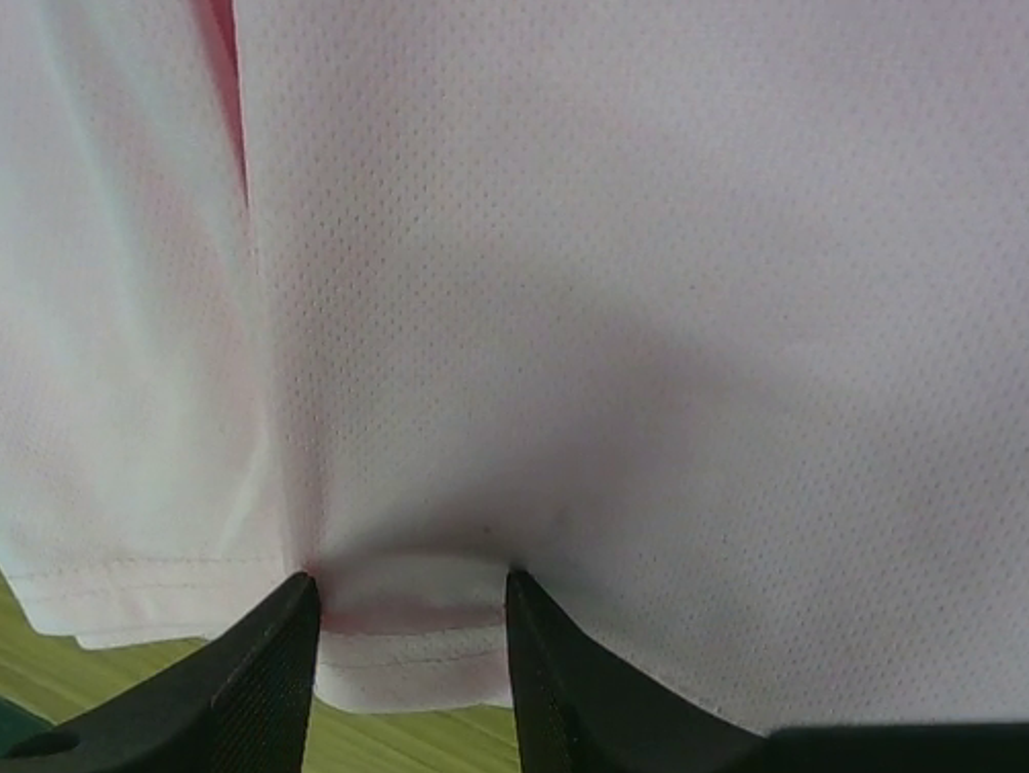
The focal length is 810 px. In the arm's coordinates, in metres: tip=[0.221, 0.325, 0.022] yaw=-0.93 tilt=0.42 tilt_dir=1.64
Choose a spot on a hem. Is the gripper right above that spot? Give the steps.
Hem: at (408, 587)
Spot straight below the gripper: (424, 559)
Offset right in the image: about -0.003 m
Offset up in the image: about -0.008 m
Image right, in the arm's axes = (cos(yaw), sin(yaw)) = (cos(-0.93), sin(-0.93)) = (0.598, -0.802)
Image up, in the arm's axes = (-sin(yaw), cos(yaw)) = (0.802, 0.598)
Move = offset right * image right + offset up * image up = -0.003 * (0.598, -0.802) + (-0.008) * (0.802, 0.598) = (-0.008, -0.002) m
Goal = tip + move = (0.221, 0.325) + (-0.008, -0.002) = (0.213, 0.323) m
Length of the move = sqrt((-0.008)^2 + (-0.002)^2) = 0.008 m
Lined up (within 0.02 m)? 0.008 < 0.02, so yes
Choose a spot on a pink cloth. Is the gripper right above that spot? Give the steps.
Pink cloth: at (599, 255)
Spot straight below the gripper: (424, 559)
Offset right in the image: about 0.025 m
Offset up in the image: about 0.061 m
Image right, in the arm's axes = (cos(yaw), sin(yaw)) = (cos(-0.93), sin(-0.93)) = (0.598, -0.802)
Image up, in the arm's axes = (-sin(yaw), cos(yaw)) = (0.802, 0.598)
Move = offset right * image right + offset up * image up = 0.025 * (0.598, -0.802) + 0.061 * (0.802, 0.598) = (0.064, 0.016) m
Goal = tip + move = (0.221, 0.325) + (0.064, 0.016) = (0.285, 0.341) m
Length of the move = sqrt(0.064^2 + 0.016^2) = 0.066 m
Lined up (within 0.02 m)? 0.066 >= 0.02, so no
